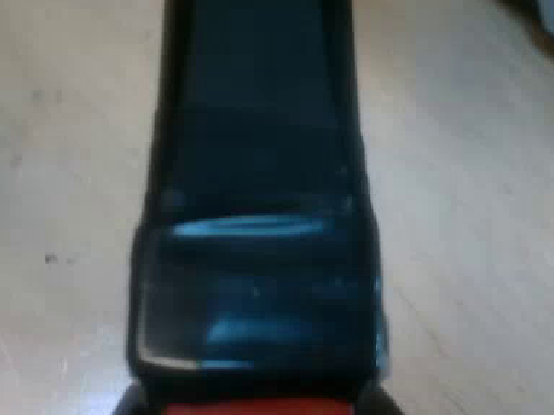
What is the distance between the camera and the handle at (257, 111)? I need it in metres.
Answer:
0.104
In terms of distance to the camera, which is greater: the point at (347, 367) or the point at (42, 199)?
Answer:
point at (42, 199)
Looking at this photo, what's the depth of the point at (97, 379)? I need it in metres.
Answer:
0.285
